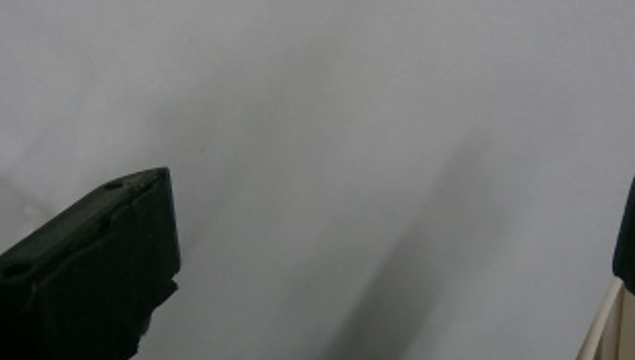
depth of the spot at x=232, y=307 The distance from the camera to the spot at x=232, y=307 is 150 mm.
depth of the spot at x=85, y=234 The distance from the camera to the spot at x=85, y=234 is 68 mm.
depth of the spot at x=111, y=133 The distance from the camera to the spot at x=111, y=133 is 161 mm.
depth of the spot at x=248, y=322 The distance from the camera to the spot at x=248, y=322 is 149 mm.
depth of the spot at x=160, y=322 The distance from the camera to the spot at x=160, y=322 is 148 mm.
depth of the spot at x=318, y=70 The distance from the camera to the spot at x=318, y=70 is 169 mm.
